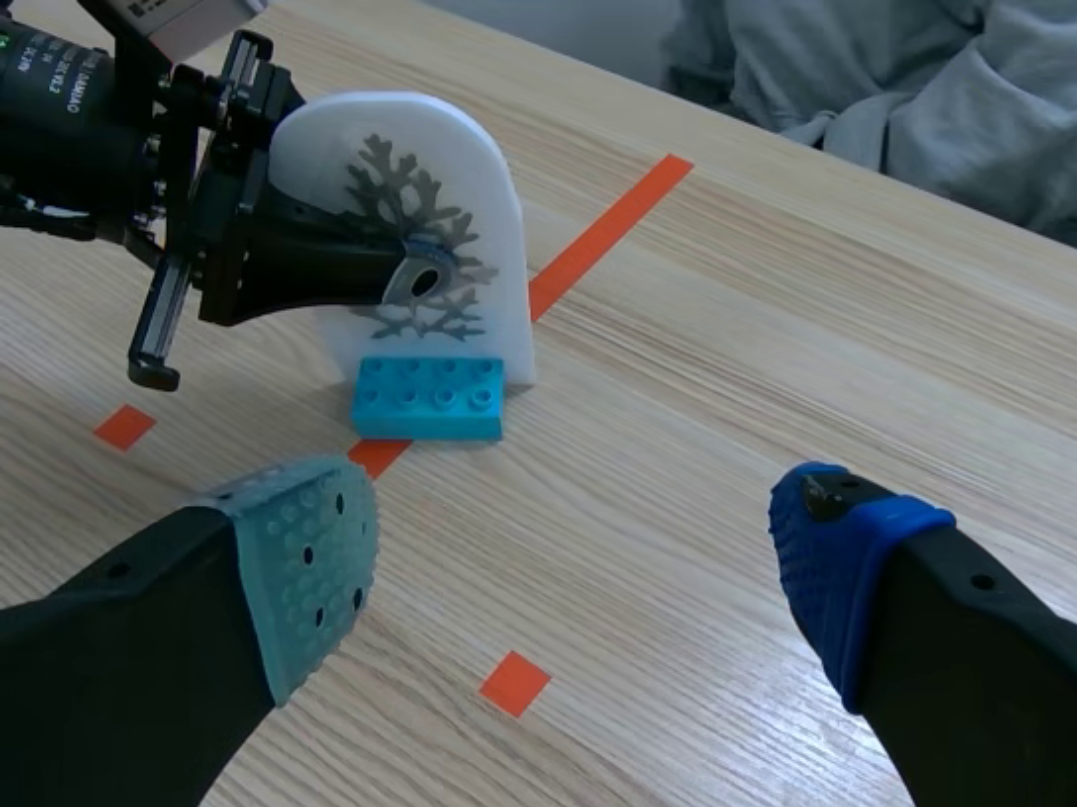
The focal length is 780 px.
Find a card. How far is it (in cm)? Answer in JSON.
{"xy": [398, 129], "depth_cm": 25.6}
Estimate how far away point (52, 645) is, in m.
0.070
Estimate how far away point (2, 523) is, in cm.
31.7
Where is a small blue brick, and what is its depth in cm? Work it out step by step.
Pixel: (426, 402)
Edge pixels: (353, 398), (503, 398)
Apparent size = 503 - 353 = 150 px
Real size ≈ 6.6 cm
Depth = focal length * real size / apparent size = 780 * 6.6 / 150 = 34.3 cm
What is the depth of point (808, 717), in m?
0.292
